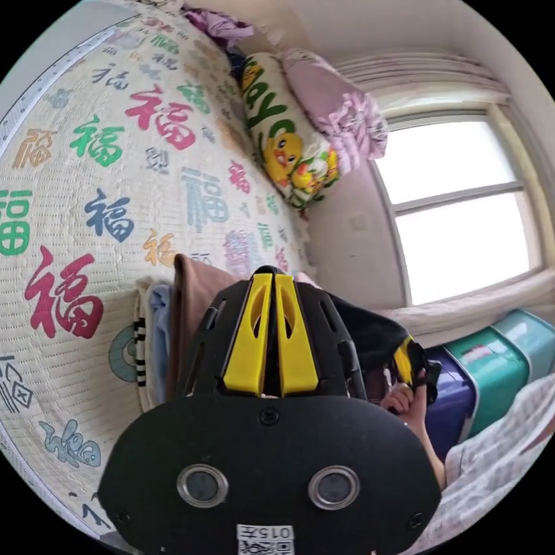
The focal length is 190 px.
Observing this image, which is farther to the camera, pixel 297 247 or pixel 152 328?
pixel 297 247

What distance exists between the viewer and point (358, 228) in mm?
1175

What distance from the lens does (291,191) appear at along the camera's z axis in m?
0.950

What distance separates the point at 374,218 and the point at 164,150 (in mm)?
1247

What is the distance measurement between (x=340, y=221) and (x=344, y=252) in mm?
221

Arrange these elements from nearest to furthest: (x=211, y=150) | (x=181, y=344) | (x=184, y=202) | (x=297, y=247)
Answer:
1. (x=181, y=344)
2. (x=184, y=202)
3. (x=211, y=150)
4. (x=297, y=247)

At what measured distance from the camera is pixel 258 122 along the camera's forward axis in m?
0.680

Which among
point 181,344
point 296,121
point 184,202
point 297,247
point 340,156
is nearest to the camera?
point 181,344

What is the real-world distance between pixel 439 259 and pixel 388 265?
19.99 inches

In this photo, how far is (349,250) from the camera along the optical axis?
1.197 metres

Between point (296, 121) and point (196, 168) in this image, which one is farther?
point (296, 121)

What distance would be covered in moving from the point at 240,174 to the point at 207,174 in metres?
0.197

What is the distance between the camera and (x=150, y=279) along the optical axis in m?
0.217

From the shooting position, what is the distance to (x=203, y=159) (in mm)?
421

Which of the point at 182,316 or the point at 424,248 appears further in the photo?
the point at 424,248

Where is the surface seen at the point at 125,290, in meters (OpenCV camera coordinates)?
(-0.222, 0.021, 0.216)

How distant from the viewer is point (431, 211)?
1.122m

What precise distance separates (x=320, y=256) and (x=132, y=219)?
1167 mm

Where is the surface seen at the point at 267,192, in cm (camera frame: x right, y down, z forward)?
(-4.3, -39.5, 80.9)

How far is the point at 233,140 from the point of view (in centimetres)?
59.9

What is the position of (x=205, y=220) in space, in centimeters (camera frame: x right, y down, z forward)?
(-16.9, -13.4, 40.6)

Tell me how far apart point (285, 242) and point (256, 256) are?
1.065ft

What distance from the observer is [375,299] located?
113.4 cm
